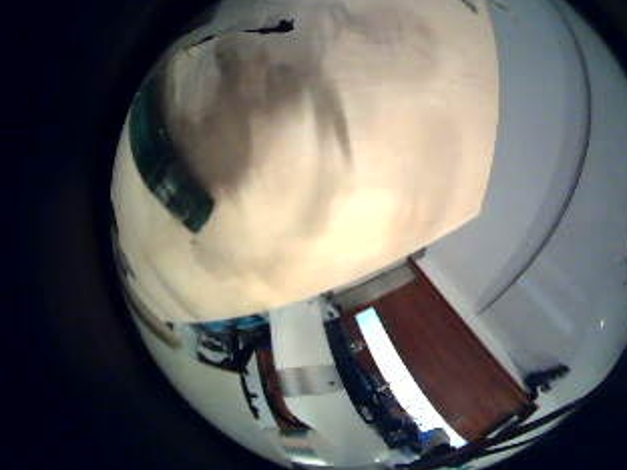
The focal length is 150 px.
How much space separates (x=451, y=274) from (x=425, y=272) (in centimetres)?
28.1

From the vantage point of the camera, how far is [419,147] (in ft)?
0.30

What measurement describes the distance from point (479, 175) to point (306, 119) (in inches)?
8.95

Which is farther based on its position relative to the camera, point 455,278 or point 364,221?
point 455,278

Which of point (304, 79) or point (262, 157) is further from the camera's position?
point (262, 157)

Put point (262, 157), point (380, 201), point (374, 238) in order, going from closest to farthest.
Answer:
point (262, 157) → point (380, 201) → point (374, 238)

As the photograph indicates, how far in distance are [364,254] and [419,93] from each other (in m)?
0.17

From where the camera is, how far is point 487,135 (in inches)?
2.72

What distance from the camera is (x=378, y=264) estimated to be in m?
0.18

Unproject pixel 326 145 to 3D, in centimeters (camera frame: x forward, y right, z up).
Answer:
(9.5, 0.5, 6.1)

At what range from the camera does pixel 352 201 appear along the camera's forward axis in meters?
0.12

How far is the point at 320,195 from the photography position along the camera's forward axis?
4.68 inches

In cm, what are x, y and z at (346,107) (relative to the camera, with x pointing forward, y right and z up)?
(7.8, 1.4, 8.3)

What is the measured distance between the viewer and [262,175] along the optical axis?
0.352 ft

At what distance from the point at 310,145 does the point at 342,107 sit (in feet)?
0.11

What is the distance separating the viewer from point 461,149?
87 millimetres

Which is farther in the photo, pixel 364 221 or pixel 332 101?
pixel 364 221

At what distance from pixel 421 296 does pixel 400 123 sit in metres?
1.55

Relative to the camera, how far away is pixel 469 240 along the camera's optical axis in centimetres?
56.4

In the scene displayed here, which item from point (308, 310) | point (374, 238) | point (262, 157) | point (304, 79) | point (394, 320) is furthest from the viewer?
point (394, 320)

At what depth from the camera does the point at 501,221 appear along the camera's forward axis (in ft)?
1.01

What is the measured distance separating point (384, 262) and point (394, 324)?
4.376 feet

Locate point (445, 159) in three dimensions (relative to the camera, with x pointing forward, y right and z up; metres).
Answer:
(0.096, 0.125, 0.075)
